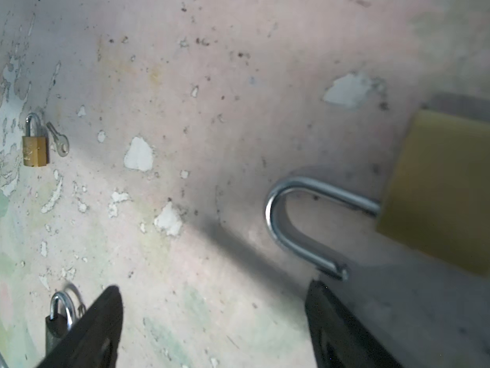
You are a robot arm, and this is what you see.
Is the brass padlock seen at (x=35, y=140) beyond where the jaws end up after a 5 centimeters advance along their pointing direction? Yep.
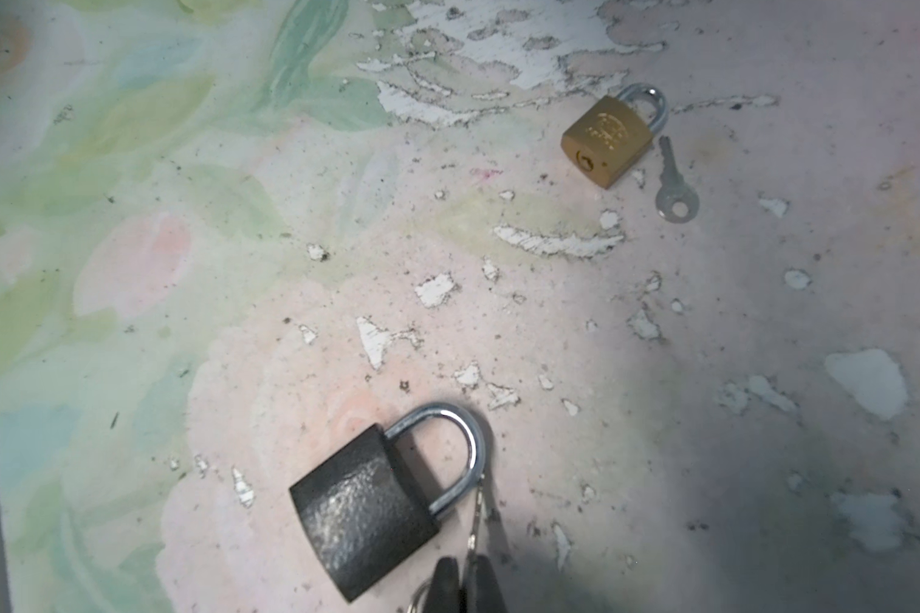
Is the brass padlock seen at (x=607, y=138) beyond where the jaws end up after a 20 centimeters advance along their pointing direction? Nope.
